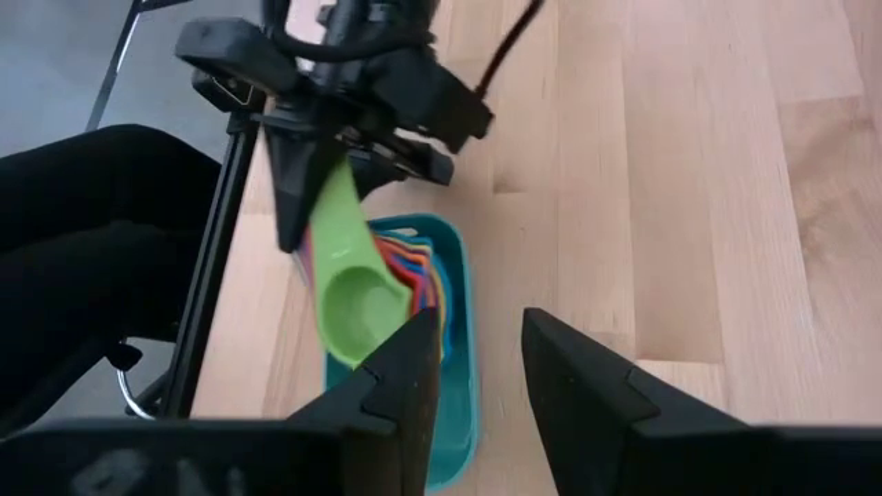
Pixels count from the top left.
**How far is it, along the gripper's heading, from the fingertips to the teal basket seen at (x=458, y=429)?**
135 millimeters forward.

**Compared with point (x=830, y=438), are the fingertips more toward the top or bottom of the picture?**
Top.

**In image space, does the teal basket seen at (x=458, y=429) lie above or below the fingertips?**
Below.

